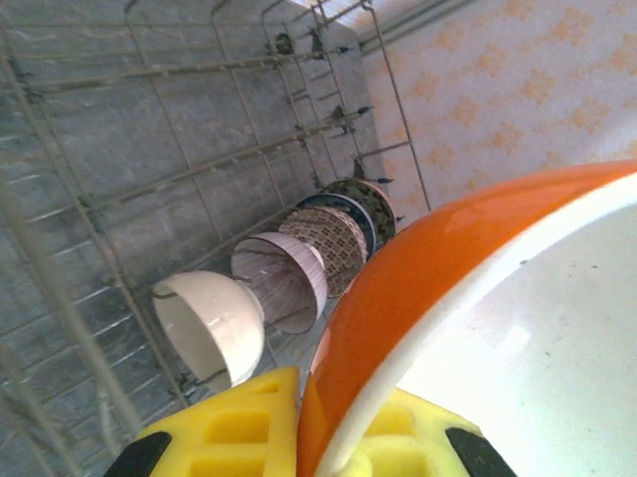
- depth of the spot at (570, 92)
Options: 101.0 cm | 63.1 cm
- 63.1 cm
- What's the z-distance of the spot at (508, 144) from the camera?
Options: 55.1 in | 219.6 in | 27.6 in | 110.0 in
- 27.6 in
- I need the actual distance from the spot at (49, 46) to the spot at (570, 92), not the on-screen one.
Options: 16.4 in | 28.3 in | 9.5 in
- 28.3 in
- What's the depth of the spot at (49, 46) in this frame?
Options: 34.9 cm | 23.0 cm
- 34.9 cm
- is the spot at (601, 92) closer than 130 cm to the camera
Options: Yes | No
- Yes
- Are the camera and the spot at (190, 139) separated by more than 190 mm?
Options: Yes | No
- Yes
